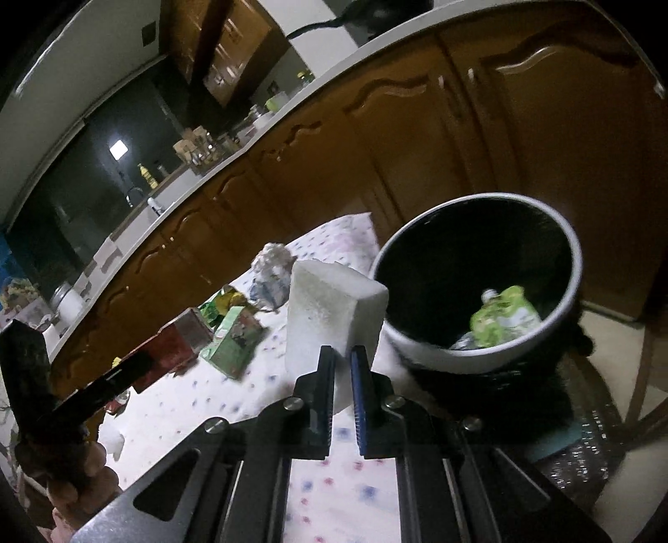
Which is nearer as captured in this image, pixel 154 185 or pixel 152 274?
pixel 152 274

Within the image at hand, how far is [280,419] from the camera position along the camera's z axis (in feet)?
0.228

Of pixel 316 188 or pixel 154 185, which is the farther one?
pixel 154 185

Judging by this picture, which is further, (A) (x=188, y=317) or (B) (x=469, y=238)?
(B) (x=469, y=238)

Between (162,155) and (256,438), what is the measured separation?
2.289 meters

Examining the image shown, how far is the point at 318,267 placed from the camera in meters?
0.131

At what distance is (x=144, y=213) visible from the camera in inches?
57.69

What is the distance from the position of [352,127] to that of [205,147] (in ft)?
4.549

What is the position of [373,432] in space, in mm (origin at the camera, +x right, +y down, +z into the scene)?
(10, 43, 68)

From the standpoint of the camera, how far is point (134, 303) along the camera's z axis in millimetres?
1189

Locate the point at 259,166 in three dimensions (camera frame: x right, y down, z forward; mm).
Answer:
(-474, -719, 1370)

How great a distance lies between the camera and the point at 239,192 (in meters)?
1.403

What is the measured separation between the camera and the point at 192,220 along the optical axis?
4.254ft

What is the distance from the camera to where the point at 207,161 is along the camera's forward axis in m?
1.527

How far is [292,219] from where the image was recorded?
64.28 inches

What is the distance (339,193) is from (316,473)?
101.7 centimetres

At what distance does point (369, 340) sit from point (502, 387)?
119mm

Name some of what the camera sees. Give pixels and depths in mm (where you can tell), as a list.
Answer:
- bin (560,234)
- green wrapper (501,320): 255 mm
- white block (334,309): 114 mm
